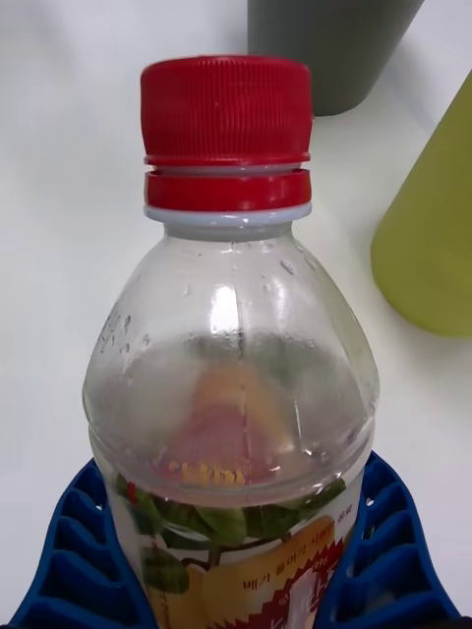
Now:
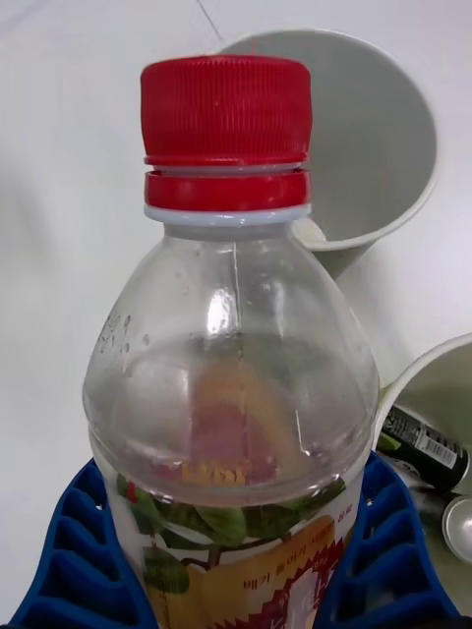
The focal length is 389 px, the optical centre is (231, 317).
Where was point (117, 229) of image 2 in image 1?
[142, 30]
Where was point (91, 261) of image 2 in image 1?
[116, 59]
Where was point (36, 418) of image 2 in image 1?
[60, 203]
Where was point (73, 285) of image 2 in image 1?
[96, 80]
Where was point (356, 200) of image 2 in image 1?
out of view
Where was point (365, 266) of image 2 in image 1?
[410, 71]
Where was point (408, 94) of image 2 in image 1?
out of view
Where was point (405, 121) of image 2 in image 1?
out of view
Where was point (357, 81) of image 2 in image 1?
out of view
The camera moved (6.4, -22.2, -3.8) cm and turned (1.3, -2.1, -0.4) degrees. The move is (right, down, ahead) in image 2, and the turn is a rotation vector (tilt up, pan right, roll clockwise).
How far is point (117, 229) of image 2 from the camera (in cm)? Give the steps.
In image 1: (142, 30)
Lens distortion: too large to triangulate
Depth by eye ≈ 51.4 cm
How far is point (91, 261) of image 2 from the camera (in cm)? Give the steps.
In image 1: (116, 59)
Lens distortion: too large to triangulate
Depth by eye ≈ 49.8 cm
